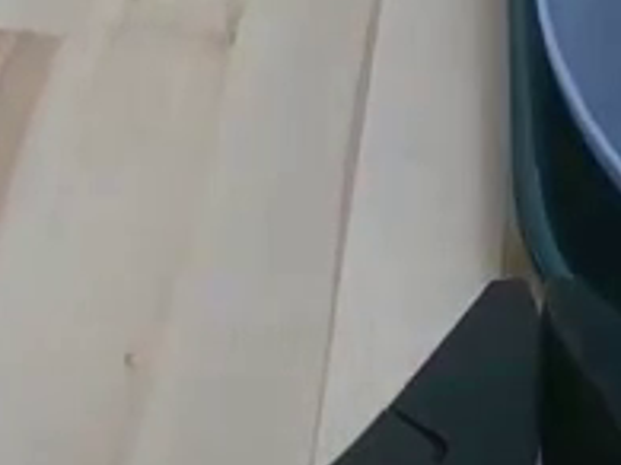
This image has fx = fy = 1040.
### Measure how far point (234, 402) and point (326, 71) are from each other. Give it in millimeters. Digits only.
108

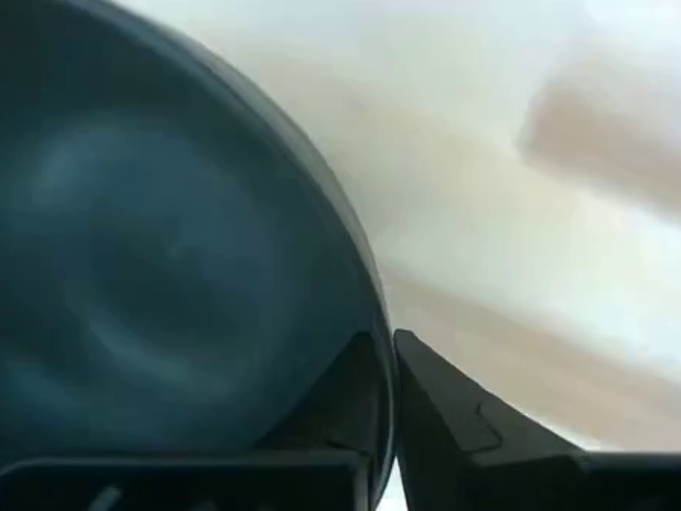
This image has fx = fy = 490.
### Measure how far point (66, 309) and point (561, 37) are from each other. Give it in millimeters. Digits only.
164

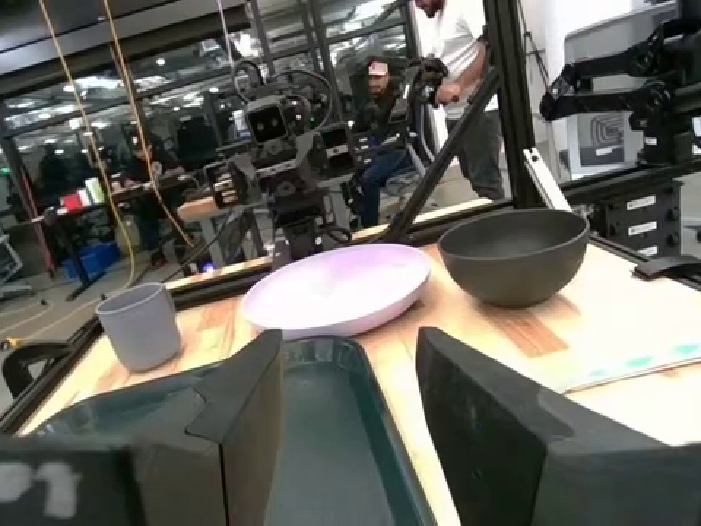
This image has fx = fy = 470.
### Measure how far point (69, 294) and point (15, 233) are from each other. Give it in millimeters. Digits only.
890

